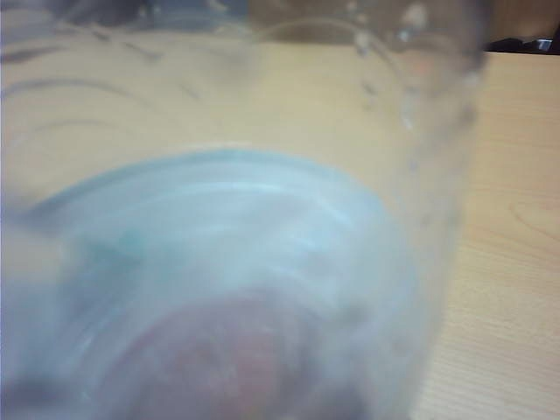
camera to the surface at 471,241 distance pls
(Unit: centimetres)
26.7 centimetres
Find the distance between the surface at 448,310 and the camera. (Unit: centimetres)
22.1 centimetres
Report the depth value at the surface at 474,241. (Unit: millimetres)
266 millimetres
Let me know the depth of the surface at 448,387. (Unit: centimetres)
18.4 centimetres
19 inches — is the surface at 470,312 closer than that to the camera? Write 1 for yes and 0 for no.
1
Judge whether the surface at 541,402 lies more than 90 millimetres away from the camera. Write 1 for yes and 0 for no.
1
